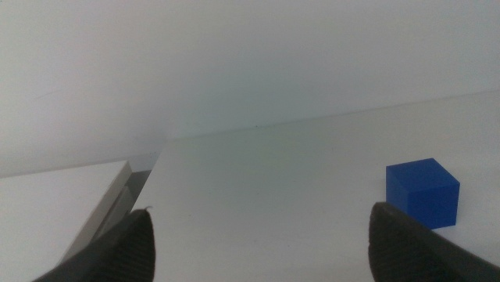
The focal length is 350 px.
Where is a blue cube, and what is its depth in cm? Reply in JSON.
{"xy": [423, 192], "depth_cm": 33.4}
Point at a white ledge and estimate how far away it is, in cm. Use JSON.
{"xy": [70, 195], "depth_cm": 53.8}
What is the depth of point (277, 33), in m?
0.571
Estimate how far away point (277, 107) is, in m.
0.630
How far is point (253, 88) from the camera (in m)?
0.613
